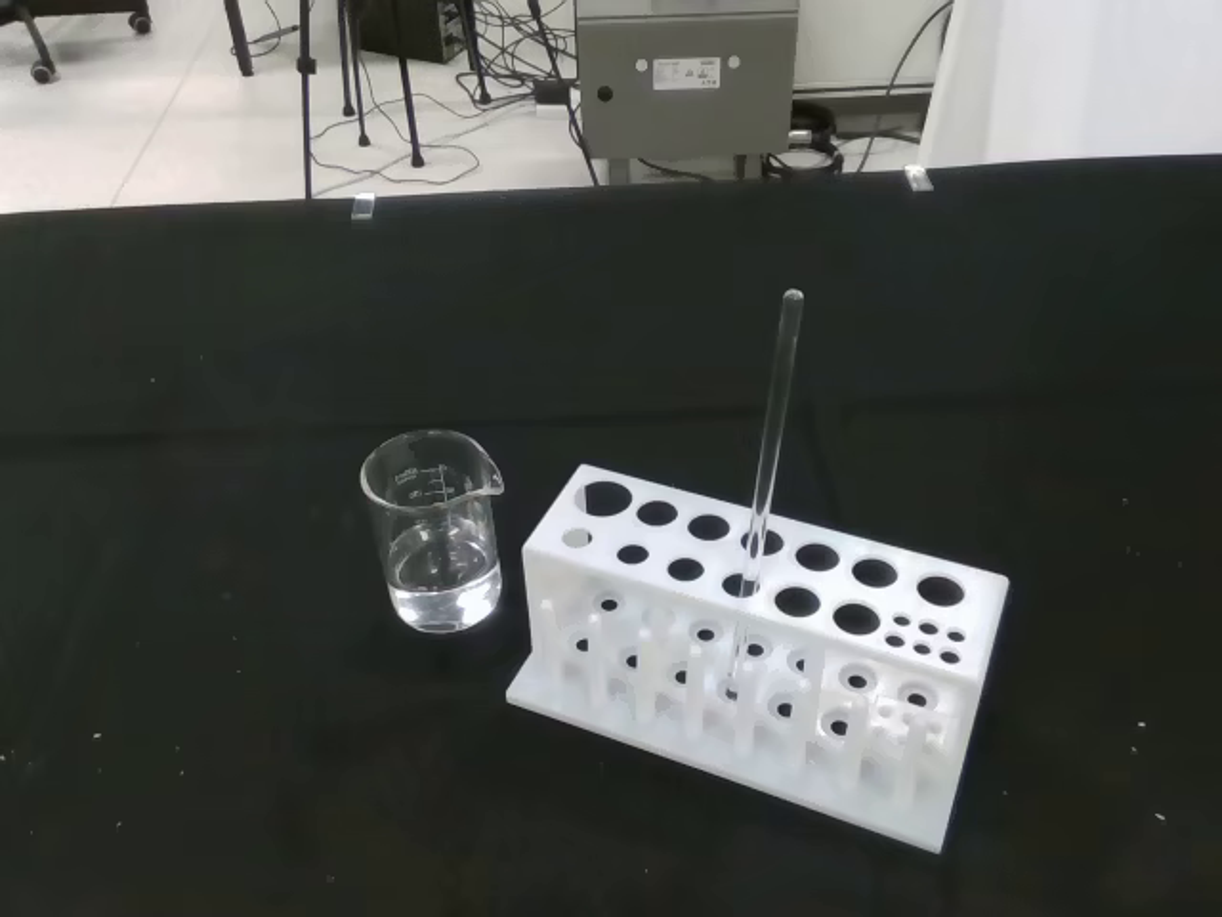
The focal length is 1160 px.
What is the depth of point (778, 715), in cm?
59.6
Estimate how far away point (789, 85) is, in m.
2.414
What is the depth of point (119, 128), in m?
2.940
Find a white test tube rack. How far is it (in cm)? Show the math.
Position in the image: (764, 660)
Endpoints: (526, 587), (973, 715)
Size in pixels = sqrt((973 - 526)^2 + (715 - 587)^2) = 465 px
True size: about 22.7 cm
Depth = focal length * true size / size in pixels = 1160 * 22.7 / 465 = 56.6 cm
